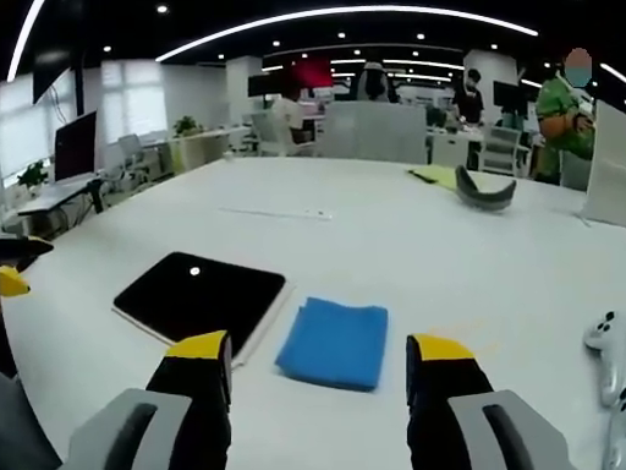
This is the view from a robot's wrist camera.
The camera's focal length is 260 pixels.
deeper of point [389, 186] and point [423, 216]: point [389, 186]
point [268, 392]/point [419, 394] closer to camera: point [419, 394]
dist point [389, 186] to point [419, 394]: 60.2 cm
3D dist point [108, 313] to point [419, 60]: 634.0 cm
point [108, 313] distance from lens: 22.6 cm
